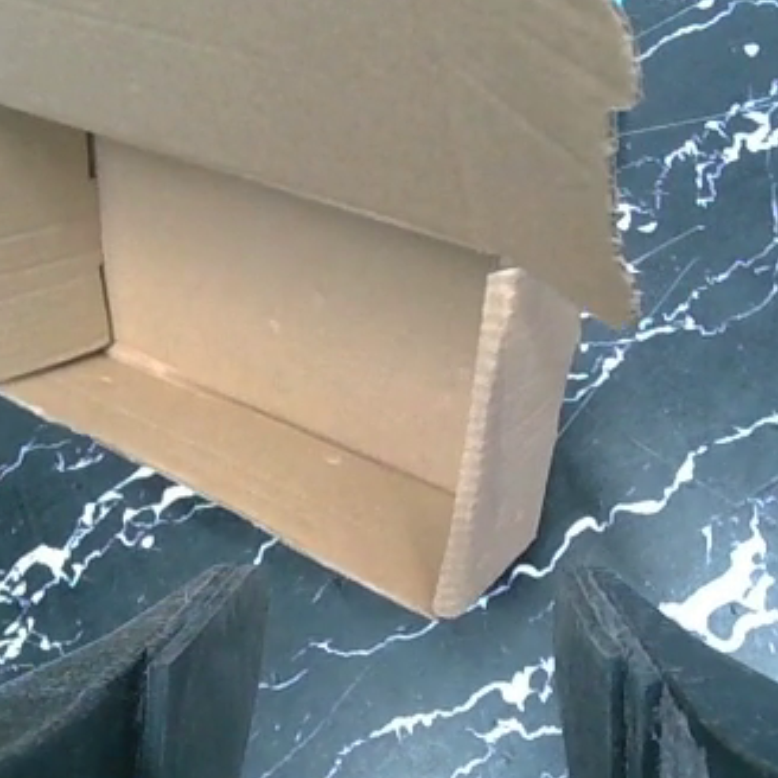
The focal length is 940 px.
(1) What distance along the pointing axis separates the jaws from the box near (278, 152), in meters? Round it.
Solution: roughly 0.07 m
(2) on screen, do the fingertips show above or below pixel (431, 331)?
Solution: below
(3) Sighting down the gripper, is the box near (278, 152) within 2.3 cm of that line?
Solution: no
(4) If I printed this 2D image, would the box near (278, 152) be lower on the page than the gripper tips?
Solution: no
